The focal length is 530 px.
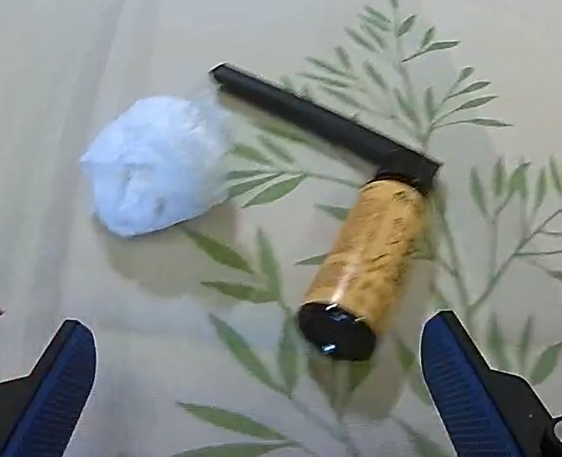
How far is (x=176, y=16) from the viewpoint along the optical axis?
24.0 cm

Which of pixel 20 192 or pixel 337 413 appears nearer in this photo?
pixel 337 413

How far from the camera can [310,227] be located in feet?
0.565

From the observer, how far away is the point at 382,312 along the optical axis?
13.5 cm

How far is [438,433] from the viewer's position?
13.4cm

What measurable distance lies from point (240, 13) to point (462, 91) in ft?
0.369

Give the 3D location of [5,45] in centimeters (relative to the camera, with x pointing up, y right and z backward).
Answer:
(8.8, -13.4, -22.2)

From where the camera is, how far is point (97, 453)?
12.5 centimetres

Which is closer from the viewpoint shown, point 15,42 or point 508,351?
point 508,351

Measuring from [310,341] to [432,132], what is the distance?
107 millimetres

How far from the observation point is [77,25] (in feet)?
0.763

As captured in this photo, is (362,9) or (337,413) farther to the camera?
(362,9)

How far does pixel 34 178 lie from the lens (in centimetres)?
17.6

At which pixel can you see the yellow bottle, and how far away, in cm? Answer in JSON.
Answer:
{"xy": [363, 272], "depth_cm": 13.7}

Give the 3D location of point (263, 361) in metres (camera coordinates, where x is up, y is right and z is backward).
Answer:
(-0.037, -0.005, -0.144)

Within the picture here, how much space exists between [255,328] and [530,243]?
101 millimetres

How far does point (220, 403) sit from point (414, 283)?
70mm

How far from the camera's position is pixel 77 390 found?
4.04 inches
